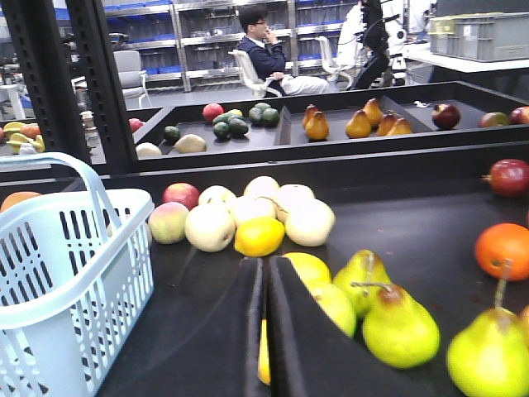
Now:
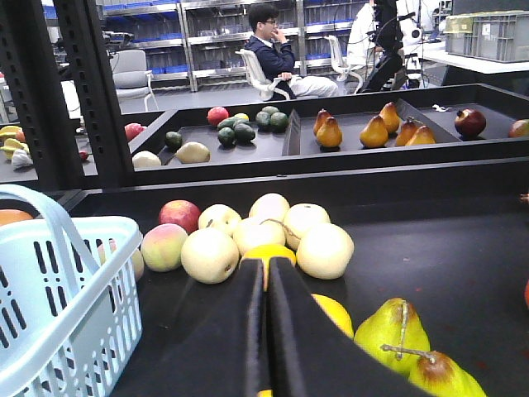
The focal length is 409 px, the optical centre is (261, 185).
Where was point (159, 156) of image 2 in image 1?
[160, 147]
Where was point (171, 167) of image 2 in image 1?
[171, 156]
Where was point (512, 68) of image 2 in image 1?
[491, 67]
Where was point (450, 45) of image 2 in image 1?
[434, 46]
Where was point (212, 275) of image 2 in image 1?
[212, 244]
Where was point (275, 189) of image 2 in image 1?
[267, 173]
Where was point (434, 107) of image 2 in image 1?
[415, 103]
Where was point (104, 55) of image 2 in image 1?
[111, 53]
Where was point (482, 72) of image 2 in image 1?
[463, 71]
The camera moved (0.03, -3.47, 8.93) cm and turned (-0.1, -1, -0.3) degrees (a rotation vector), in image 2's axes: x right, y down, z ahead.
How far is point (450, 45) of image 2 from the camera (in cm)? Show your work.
Match in image 1: (434, 46)
Lens distortion: small
With the camera's turn undone = (434, 46) rotated by (0.1, 1, 0.3) degrees = (443, 45)
Parallax in x = 443 − 450 = -7 px, too small to triangulate
Depth by eye ≈ 249.5 cm
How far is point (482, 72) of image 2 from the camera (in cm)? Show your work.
Match in image 1: (463, 71)
Lens distortion: small
With the camera's turn undone = (463, 71) rotated by (0.1, 1, 0.3) degrees = (473, 70)
Parallax in x = 473 − 482 = -9 px, too small to triangulate
Depth by eye ≈ 185.5 cm
